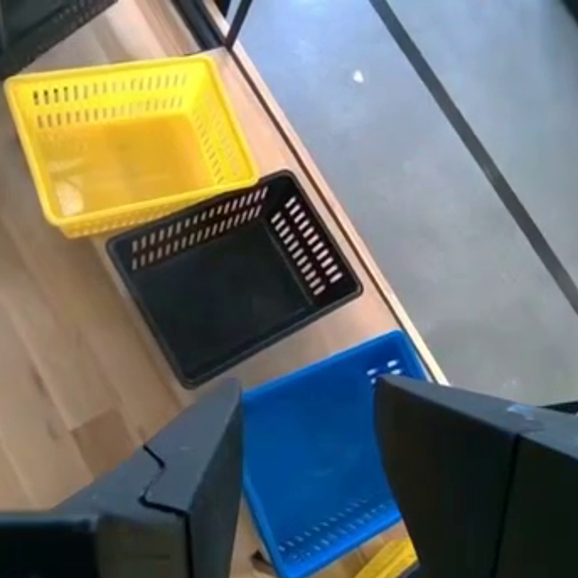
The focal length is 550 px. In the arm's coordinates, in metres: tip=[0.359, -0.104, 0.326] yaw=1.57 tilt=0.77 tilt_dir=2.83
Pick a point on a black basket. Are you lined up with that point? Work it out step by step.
Black basket: at (235, 268)
Where the gripper would land if lowered straight down: (150, 483)
Gap right in the picture ≈ 0.057 m
Gap up in the picture ≈ 0.176 m
Picture right, in the arm's axes = (cos(yaw), sin(yaw)) = (cos(1.57), sin(1.57)) = (0.001, 1.000)
Picture up, in the arm's axes = (-sin(yaw), cos(yaw)) = (-1.000, 0.001)
Move = gap right * picture right + gap up * picture up = 0.057 * (0.001, 1.000) + 0.176 * (-1.000, 0.001) = (-0.176, 0.057) m
Goal = tip + move = (0.359, -0.104) + (-0.176, 0.057) = (0.183, -0.047) m
Length of the move = sqrt((-0.176)^2 + 0.057^2) = 0.185 m
Lined up (within 0.02 m)? 0.185 >= 0.02, so no
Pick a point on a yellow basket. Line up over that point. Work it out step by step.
Yellow basket: at (133, 140)
Where the gripper would land if lowered straight down: (150, 483)
Gap right in the picture ≈ -0.038 m
Gap up in the picture ≈ 0.291 m
Picture right, in the arm's axes = (cos(yaw), sin(yaw)) = (cos(1.57), sin(1.57)) = (0.001, 1.000)
Picture up, in the arm's axes = (-sin(yaw), cos(yaw)) = (-1.000, 0.001)
Move = gap right * picture right + gap up * picture up = -0.038 * (0.001, 1.000) + 0.291 * (-1.000, 0.001) = (-0.291, -0.038) m
Goal = tip + move = (0.359, -0.104) + (-0.291, -0.038) = (0.068, -0.142) m
Length of the move = sqrt((-0.291)^2 + (-0.038)^2) = 0.293 m
Lined up already (within 0.02 m)? 0.293 >= 0.02, so no
